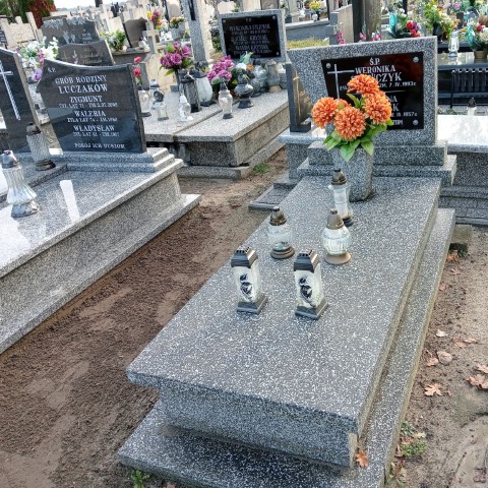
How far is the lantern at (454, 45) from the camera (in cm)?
654.5
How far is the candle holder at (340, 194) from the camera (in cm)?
245.5
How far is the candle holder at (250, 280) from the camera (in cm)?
194.1
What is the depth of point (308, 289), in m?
1.824
